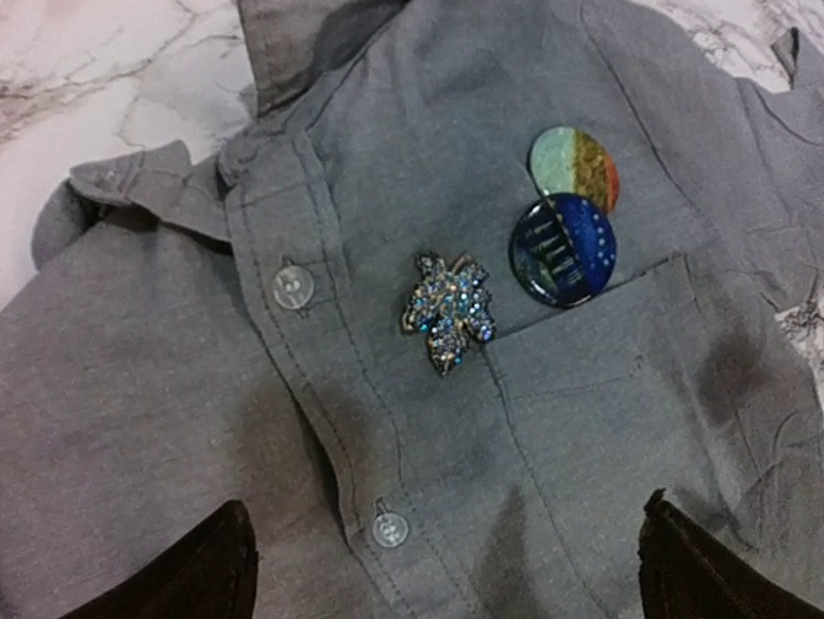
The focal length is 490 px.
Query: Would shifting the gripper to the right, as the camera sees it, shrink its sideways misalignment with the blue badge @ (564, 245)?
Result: yes
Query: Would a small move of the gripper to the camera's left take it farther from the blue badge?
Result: yes
